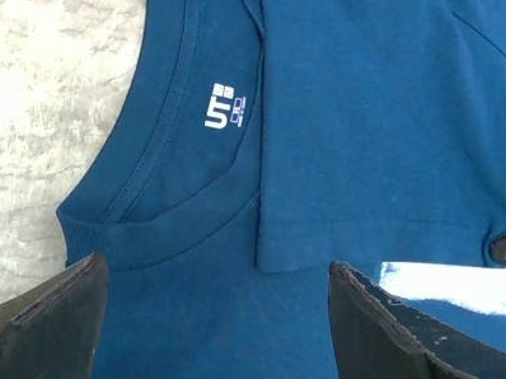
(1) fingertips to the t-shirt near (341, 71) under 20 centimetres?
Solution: yes
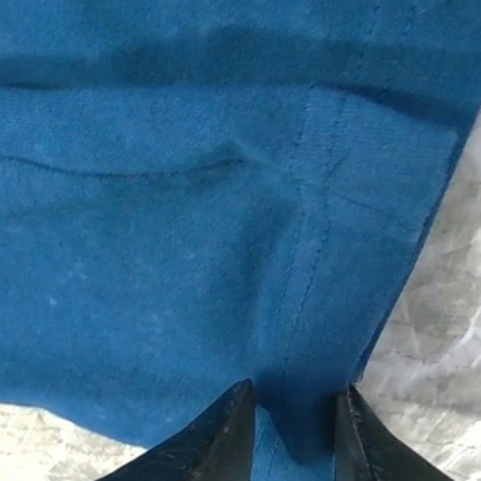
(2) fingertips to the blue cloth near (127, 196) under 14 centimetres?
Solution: yes
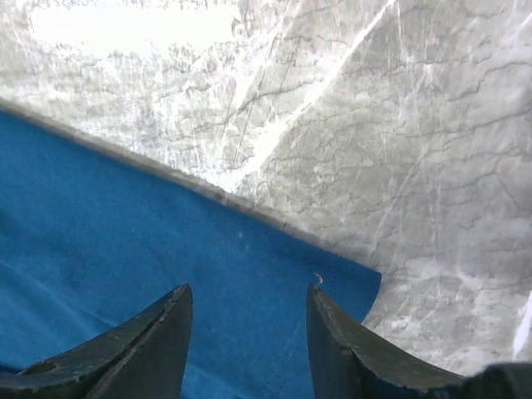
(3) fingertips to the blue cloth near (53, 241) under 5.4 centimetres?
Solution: no
